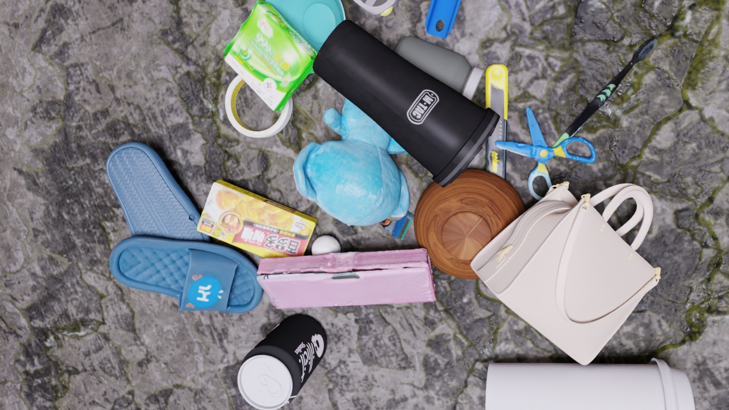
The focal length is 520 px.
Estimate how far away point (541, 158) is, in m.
0.652
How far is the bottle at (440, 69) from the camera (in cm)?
65.5
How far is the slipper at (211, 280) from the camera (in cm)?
73.2
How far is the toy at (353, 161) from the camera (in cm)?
66.8
